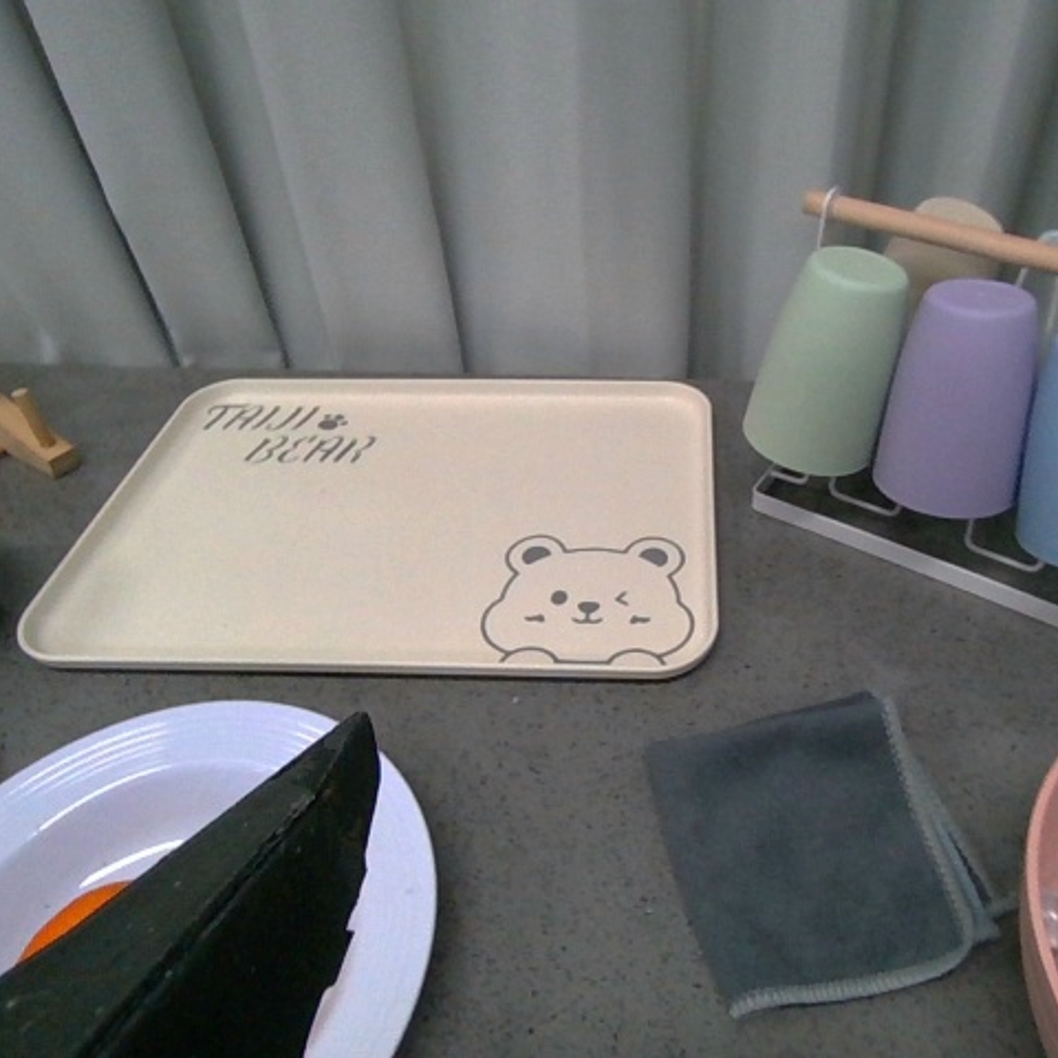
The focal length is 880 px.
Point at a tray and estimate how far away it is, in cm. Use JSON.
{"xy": [452, 527], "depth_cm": 55.3}
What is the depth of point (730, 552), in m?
0.54
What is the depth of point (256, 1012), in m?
0.07
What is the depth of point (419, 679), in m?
0.47
